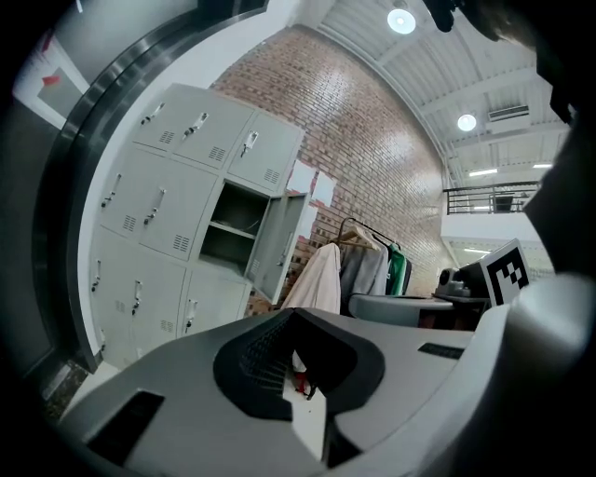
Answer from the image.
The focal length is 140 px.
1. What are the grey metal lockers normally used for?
They are used for storing and locking away personal belongings.
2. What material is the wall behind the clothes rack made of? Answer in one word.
Brick
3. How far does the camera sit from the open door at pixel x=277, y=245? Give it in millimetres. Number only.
533
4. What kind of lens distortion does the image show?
Strong fisheye distortion
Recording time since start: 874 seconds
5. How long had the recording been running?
It had been running for 874 seconds.
